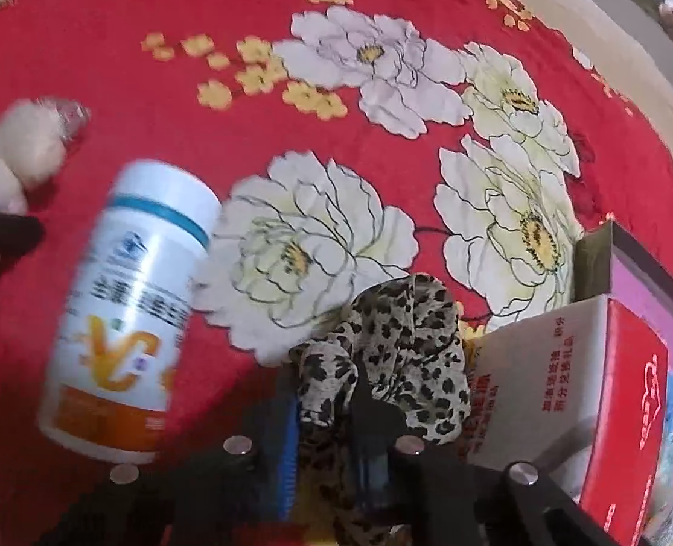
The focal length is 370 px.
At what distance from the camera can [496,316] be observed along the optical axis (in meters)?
0.19

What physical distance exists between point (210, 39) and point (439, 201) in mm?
195

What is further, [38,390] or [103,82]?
[103,82]

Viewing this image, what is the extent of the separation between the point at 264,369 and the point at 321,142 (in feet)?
0.42

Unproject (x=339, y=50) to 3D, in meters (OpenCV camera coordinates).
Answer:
(0.003, -0.171, 0.248)

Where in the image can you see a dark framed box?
(649, 291)

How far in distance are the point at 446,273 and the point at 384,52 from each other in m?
0.20

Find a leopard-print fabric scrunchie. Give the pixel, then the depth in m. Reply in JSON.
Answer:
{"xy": [402, 338], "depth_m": 0.132}

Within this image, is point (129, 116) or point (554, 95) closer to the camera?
point (129, 116)

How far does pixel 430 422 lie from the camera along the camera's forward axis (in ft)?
0.38

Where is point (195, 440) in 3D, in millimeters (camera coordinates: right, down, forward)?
(-56, 67, 129)

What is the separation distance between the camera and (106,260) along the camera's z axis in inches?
4.28

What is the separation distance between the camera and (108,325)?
0.334ft

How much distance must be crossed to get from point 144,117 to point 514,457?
0.24 meters

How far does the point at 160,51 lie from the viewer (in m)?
0.20

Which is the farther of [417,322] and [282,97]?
[282,97]

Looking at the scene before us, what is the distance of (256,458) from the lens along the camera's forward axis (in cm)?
7.2

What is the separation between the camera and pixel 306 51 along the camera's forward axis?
23.8 centimetres

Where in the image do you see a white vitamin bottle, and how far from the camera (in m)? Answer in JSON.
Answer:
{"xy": [136, 302], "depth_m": 0.108}

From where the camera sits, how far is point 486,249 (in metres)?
0.20
